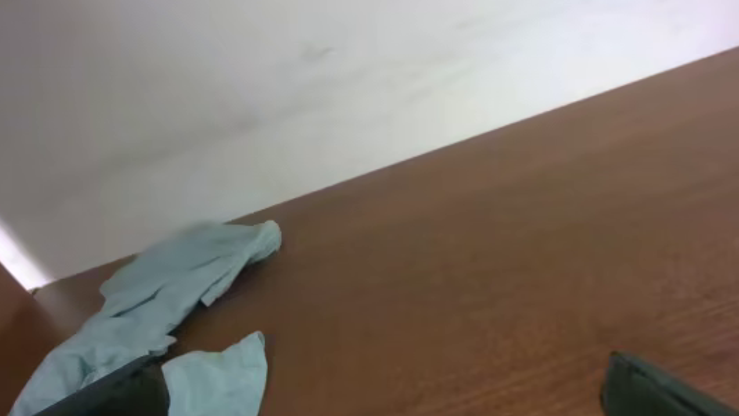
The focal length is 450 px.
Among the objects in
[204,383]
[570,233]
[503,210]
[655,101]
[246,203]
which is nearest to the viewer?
[204,383]

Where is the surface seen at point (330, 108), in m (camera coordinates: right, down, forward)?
(-0.050, -0.129, 0.592)

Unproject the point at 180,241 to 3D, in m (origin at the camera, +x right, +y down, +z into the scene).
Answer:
(-0.253, 0.046, 0.614)

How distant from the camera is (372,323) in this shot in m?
0.364

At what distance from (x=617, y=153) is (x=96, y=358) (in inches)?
20.84

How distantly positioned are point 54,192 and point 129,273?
0.178 metres

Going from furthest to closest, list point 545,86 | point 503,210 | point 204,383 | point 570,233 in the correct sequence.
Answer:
point 545,86 → point 503,210 → point 570,233 → point 204,383

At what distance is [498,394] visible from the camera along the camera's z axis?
27.2cm

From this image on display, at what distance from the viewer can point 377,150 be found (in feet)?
2.037

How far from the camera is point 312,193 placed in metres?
0.630

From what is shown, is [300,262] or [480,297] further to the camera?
[300,262]

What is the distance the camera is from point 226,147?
612 millimetres

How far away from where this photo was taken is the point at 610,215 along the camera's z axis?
37.6cm

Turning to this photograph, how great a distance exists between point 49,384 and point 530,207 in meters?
0.440

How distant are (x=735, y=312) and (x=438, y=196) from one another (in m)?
0.293

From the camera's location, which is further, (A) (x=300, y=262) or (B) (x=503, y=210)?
(A) (x=300, y=262)

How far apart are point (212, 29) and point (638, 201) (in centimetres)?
49.5

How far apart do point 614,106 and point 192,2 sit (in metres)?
0.522

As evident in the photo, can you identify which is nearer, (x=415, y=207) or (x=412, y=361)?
(x=412, y=361)

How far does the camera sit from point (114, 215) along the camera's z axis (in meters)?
0.653

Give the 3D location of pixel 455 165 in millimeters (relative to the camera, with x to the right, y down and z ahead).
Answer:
(107, -52, 555)

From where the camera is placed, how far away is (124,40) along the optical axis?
54.8cm

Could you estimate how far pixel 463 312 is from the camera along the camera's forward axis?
0.340 meters
